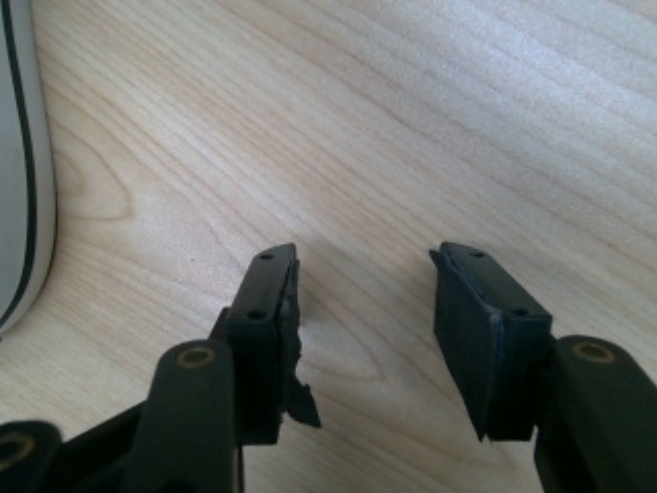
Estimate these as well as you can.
Please tell me whether the spot at column 559, row 290 or the spot at column 557, row 348 is farther from the camera.
spot at column 559, row 290

What's the distance from my viewpoint to the spot at column 458, row 397? Use millimeters. Just the number.
112

For this image, determine the depth of the spot at column 327, row 360. Use millimeters. Just the number.
113

How far is the spot at column 559, row 290 to the spot at column 557, row 348? Use millimeters. Just the number.
45

How far is the spot at column 329, row 148 from me, looking through this camera? Use millimeters. Just the number.
108

If I'm looking through this camera, how far away is the spot at column 479, row 38? Use millimeters. Just the number.
102

What depth would a depth sensor at the camera report for the spot at column 411, row 35? Use millimeters. Just the number.
103

